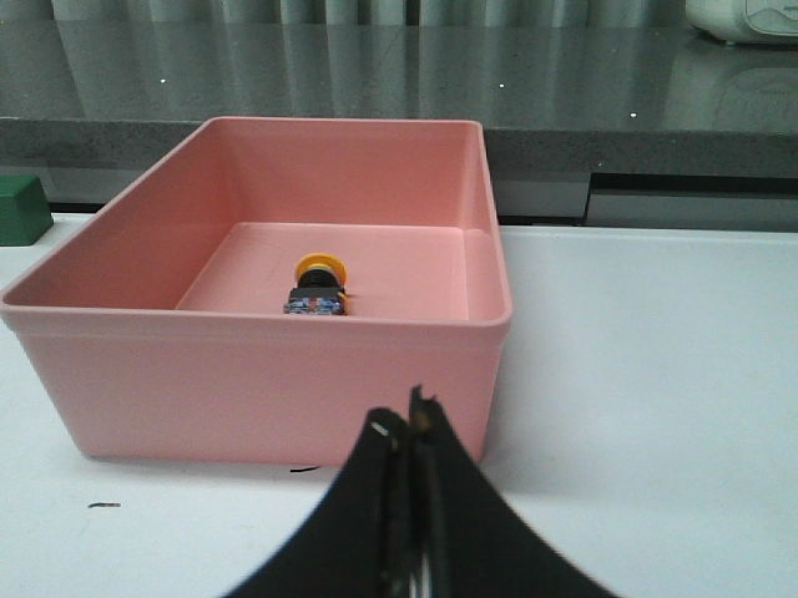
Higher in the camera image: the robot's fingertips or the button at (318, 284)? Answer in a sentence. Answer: The button at (318, 284) is higher in the camera image.
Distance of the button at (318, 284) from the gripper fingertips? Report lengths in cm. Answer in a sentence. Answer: The straight-line distance between the gripper tips and the button at (318, 284) is 31.7 centimeters.
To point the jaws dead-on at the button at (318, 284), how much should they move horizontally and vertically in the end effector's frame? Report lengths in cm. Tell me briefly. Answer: Shift 5.9 centimeters left and 7.9 centimeters down.
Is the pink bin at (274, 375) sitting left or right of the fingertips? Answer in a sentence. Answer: For alignment with the pink bin at (274, 375), the direction of travel is left.
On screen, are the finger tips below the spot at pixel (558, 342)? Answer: Yes.
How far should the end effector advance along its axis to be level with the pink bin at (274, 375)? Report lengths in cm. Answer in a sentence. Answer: Depth-wise, along the approach, the pink bin at (274, 375) lies in front of the fingers by 15.6 centimeters.
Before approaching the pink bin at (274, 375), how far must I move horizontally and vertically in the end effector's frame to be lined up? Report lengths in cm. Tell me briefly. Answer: Shift 6.0 centimeters left and 7.0 centimeters down.
